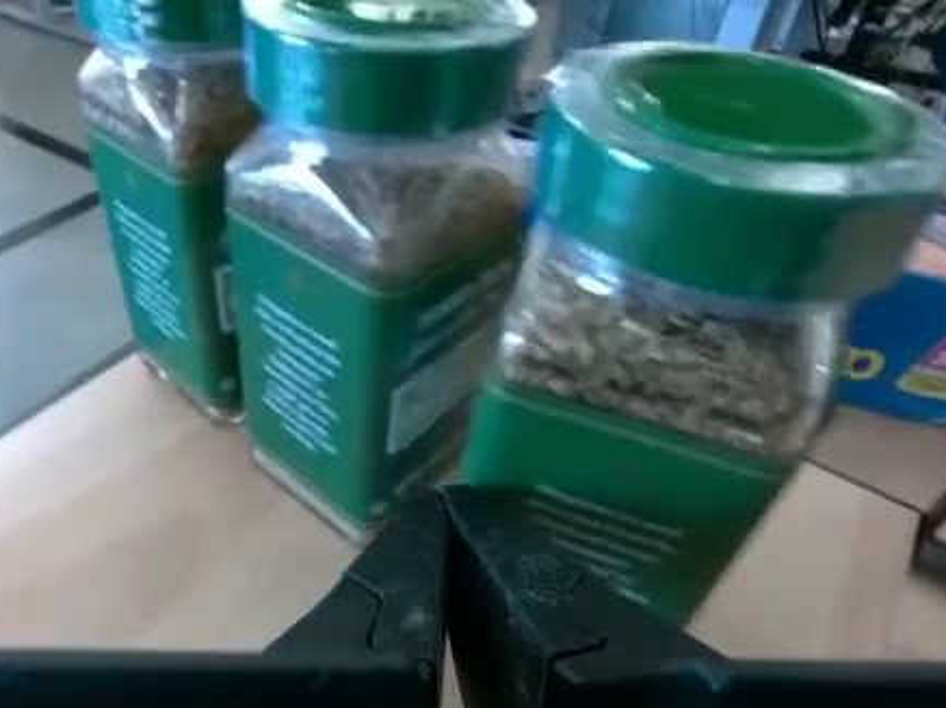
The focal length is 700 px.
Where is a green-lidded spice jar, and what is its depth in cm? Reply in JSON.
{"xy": [747, 176], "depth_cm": 6.9}
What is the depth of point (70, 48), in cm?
290.1
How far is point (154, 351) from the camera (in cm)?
18.9
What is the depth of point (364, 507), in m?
0.152
